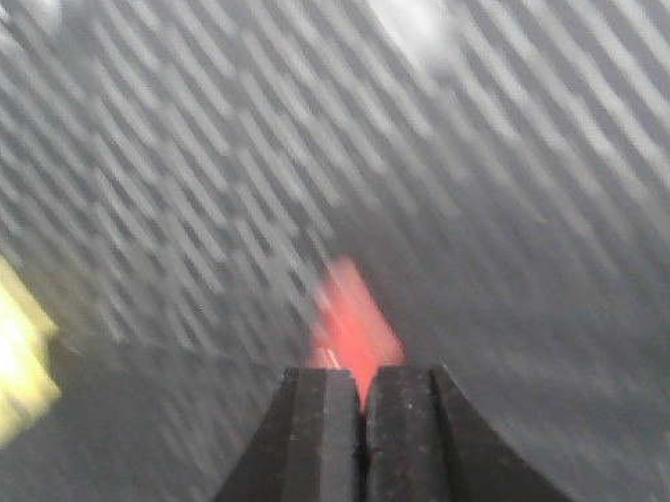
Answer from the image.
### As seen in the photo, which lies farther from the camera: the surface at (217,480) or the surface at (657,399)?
the surface at (217,480)

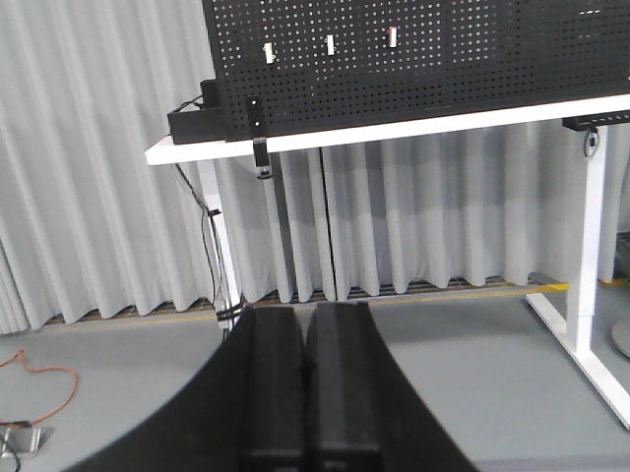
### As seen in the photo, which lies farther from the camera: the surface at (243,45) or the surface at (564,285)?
the surface at (564,285)

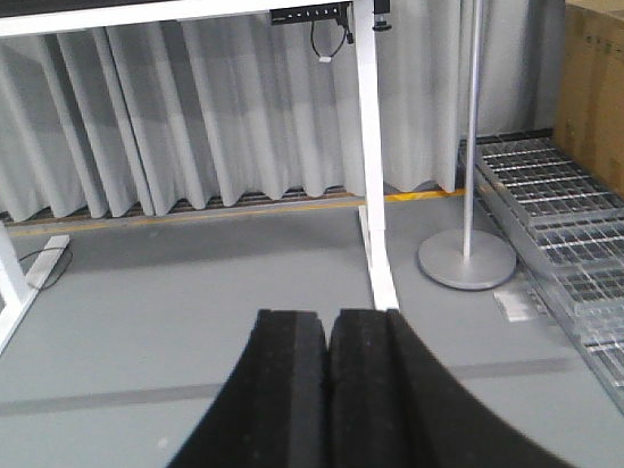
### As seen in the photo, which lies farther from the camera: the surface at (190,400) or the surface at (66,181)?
the surface at (66,181)

